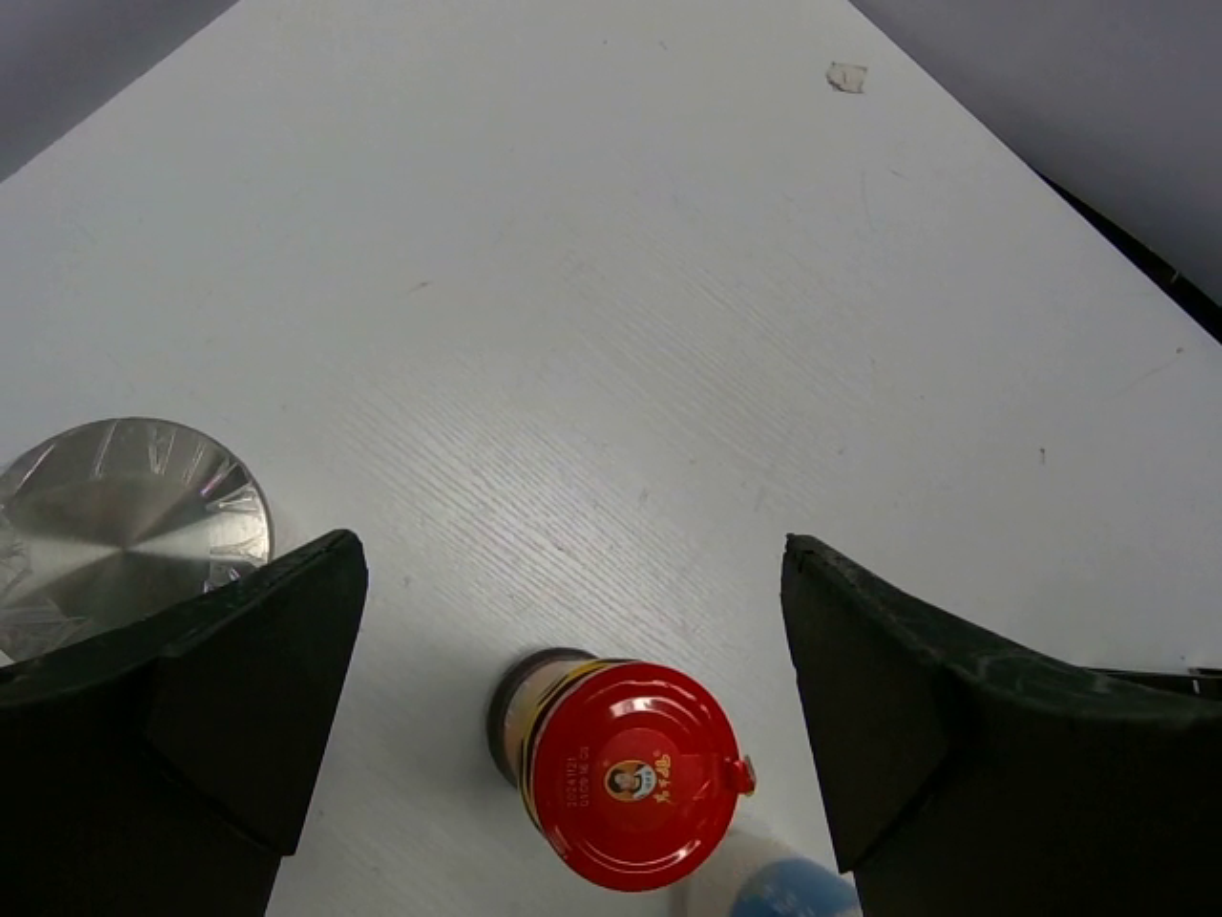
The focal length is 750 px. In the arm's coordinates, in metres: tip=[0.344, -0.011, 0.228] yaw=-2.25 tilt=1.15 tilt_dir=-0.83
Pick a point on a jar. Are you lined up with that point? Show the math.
Jar: pixel (631, 767)
Spot straight below the gripper: (446, 607)
Gap right in the picture ≈ 0.041 m
Gap up in the picture ≈ -0.053 m
Picture right, in the arm's axes = (cos(yaw), sin(yaw)) = (cos(-2.25), sin(-2.25)) = (-0.628, -0.778)
Picture up, in the arm's axes = (-sin(yaw), cos(yaw)) = (0.778, -0.628)
Move = gap right · picture right + gap up · picture up = 0.041 · (-0.628, -0.778) + (-0.053) · (0.778, -0.628) = (-0.067, 0.001) m
New position = tip + move = (0.344, -0.011) + (-0.067, 0.001) = (0.277, -0.010) m
Length of the move = √((-0.067)² + 0.001²) = 0.067 m
Lined up (within 0.02 m)? 0.067 ≥ 0.02, so no
